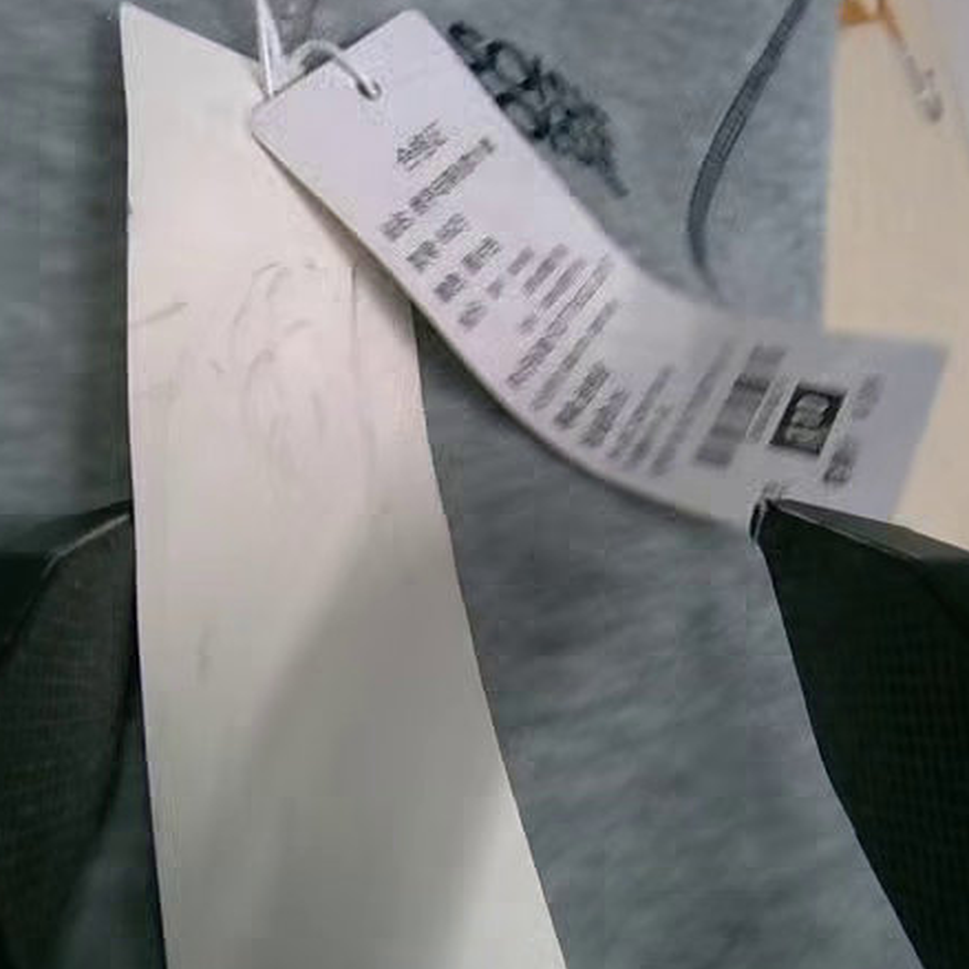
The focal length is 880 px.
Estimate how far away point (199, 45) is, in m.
0.12
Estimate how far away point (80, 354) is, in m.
0.10
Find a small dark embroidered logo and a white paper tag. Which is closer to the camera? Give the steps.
Small dark embroidered logo: pixel (552, 113), depth ≈ 16.0 cm
White paper tag: pixel (705, 411), depth ≈ 13.6 cm
Comparison: 13.6 < 16.0
Closer: white paper tag
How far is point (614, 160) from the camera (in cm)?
16.7
